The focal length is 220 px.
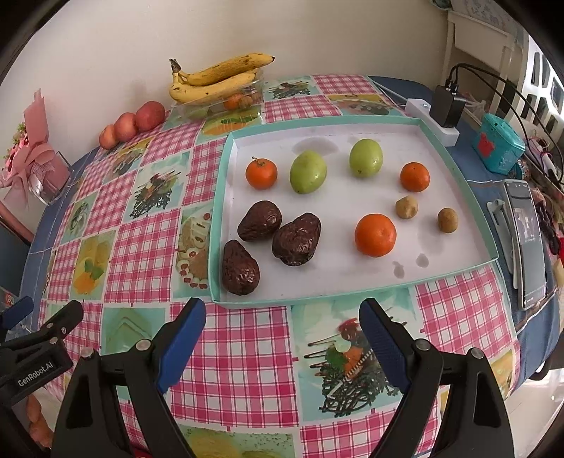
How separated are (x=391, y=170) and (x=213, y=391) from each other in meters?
0.30

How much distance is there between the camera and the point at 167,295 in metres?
0.20

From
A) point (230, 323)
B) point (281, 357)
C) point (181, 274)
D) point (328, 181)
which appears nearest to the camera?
point (281, 357)

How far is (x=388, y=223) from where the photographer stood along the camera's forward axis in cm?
16.9

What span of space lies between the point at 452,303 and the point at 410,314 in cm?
5.1

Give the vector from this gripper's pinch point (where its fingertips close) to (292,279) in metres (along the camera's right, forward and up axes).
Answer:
(0.009, 0.063, 0.003)

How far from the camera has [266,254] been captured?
20.6 centimetres

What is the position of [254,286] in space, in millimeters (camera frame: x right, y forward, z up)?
(-22, 176, -37)

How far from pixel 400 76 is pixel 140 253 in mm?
692

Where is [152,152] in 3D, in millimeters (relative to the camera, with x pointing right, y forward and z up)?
(-247, 334, 172)

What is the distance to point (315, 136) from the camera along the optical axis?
274 millimetres

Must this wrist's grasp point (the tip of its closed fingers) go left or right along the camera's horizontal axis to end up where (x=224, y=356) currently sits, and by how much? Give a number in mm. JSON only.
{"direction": "left", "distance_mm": 51}

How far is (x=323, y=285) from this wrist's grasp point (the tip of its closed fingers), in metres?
0.07

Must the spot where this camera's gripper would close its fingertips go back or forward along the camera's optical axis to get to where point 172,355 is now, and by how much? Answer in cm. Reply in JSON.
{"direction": "back", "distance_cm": 6.1}

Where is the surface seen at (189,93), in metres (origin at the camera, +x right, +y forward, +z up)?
(-0.169, 0.301, 0.273)

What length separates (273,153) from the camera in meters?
0.27

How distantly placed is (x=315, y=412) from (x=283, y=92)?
1.683ft

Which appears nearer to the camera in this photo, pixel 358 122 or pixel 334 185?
pixel 334 185

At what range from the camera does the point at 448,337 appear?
0.463 ft

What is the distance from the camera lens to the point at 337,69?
39.3 cm

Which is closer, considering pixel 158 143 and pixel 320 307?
pixel 320 307

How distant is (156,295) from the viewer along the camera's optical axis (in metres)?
0.20

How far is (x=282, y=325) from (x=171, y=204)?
21.1 cm

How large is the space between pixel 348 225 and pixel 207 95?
1.083 feet

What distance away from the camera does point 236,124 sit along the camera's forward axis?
31.9cm

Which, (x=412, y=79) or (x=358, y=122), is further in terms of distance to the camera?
(x=412, y=79)

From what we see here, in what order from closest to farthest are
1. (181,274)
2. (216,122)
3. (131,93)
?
(181,274) < (216,122) < (131,93)
